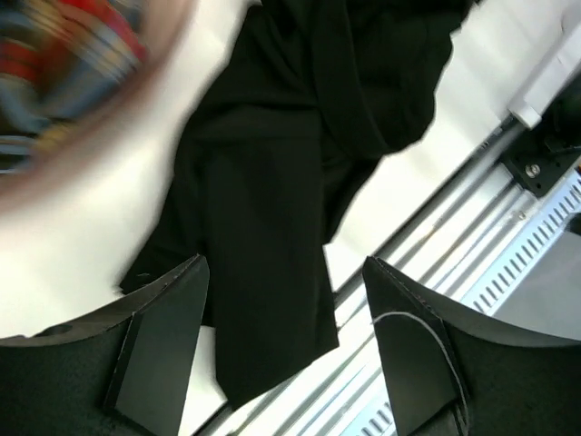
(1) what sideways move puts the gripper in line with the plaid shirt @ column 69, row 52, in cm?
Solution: left 12.9
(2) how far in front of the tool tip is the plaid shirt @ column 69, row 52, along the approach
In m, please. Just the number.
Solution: 0.125
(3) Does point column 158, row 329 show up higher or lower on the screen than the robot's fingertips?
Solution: lower
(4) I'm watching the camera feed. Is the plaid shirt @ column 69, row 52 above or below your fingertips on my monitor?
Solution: above
